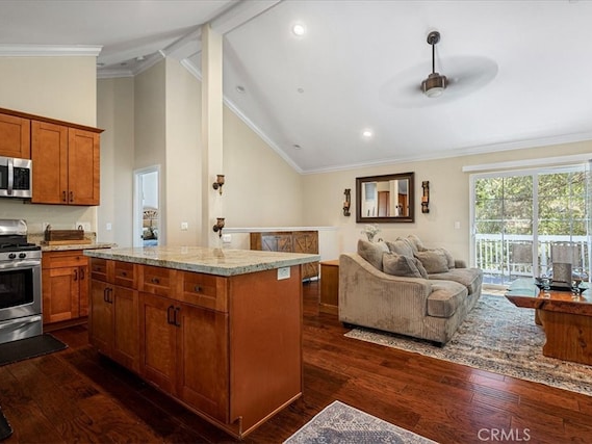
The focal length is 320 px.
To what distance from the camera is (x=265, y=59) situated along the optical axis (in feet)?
15.8

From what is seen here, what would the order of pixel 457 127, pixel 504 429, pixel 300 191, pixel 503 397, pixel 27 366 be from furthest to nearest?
pixel 300 191
pixel 457 127
pixel 27 366
pixel 503 397
pixel 504 429

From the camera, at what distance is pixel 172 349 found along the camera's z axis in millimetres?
1963

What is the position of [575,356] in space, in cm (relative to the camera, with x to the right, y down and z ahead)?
(231, 111, 266)

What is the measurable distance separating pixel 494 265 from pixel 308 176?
14.3 feet

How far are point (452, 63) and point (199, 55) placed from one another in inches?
147

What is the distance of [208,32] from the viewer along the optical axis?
4279 millimetres

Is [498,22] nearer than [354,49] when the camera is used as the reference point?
Yes

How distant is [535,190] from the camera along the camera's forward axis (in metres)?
5.20

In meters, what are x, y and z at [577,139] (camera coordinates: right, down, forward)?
(4.25, -1.24, 4.86)

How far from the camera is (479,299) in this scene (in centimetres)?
470

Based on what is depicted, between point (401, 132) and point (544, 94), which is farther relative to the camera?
point (401, 132)

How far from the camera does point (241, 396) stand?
171cm

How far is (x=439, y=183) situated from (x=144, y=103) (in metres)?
5.48

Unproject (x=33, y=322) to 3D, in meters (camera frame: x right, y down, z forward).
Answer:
(-2.61, 1.01, 3.20)

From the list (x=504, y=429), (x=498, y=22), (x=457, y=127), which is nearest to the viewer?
(x=504, y=429)

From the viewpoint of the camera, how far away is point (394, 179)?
6539 millimetres

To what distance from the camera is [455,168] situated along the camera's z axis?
5.88 metres

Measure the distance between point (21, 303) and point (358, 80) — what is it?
4884 mm

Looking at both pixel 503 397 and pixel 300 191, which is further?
pixel 300 191

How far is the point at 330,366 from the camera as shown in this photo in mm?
2594

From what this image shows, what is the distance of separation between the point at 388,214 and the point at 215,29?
4.49m

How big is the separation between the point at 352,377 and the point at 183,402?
3.92ft
